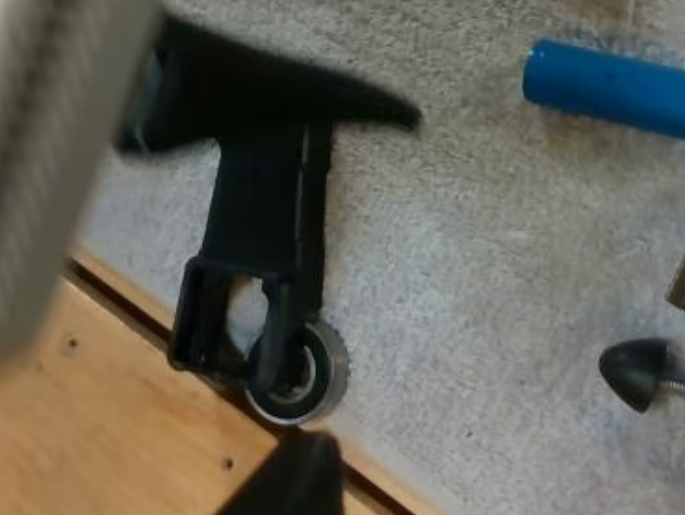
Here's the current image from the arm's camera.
How far off is the small black cone from whoever took this picture?
Roughly 29.0 centimeters.
I'm curious how wide the small black cone is.
Roughly 1.6 centimeters.
